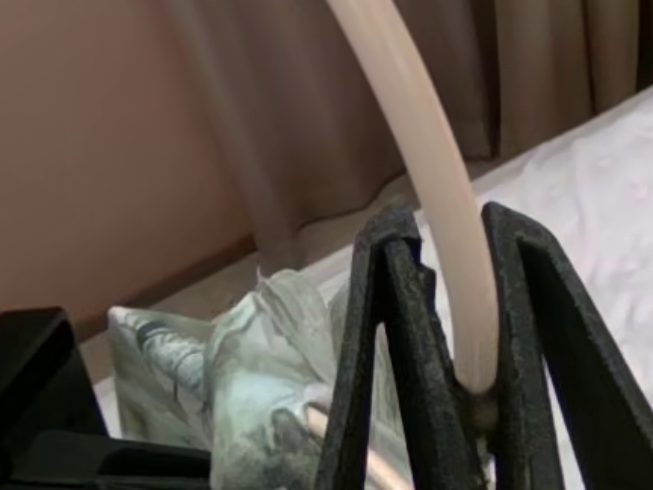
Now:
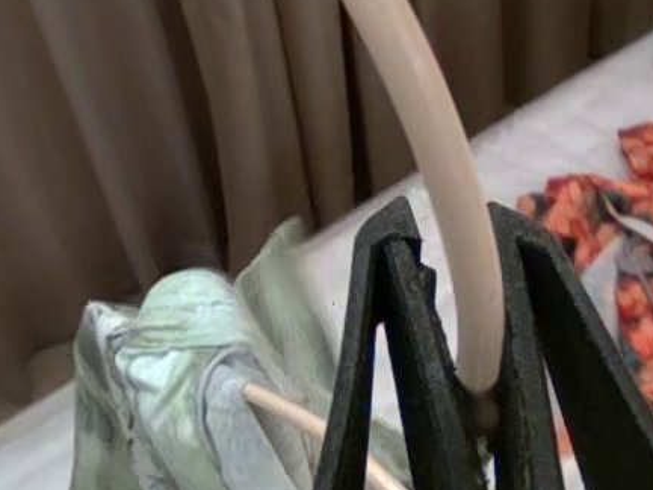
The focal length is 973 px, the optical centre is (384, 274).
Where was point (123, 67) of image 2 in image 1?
out of view
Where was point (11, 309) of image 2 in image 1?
[283, 182]
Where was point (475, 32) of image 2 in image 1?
out of view
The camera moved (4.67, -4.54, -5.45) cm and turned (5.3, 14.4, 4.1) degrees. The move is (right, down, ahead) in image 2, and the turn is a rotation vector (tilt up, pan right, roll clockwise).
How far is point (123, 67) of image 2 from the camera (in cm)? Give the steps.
Same point in image 1: out of view, so can't triangulate
Depth by eye ≈ 186.4 cm
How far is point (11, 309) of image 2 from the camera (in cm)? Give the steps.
Same point in image 1: (283, 182)
Lens distortion: small
Without the rotation = (283, 182) rotated by (-5.3, -14.4, -4.1) degrees = (21, 287)
Disparity in y = 287 − 309 = -22 px
Pixels from centre = 287 − 274 = 13 px
Depth = (focal length × move down − pixels from centre × move ahead) / disparity = (973 × (-4.54) − 13 × (-5.45)) / (-22) = (-4417.42 − (-70.85)) / (-22) = -4346.57 / (-22) = 197.6 cm
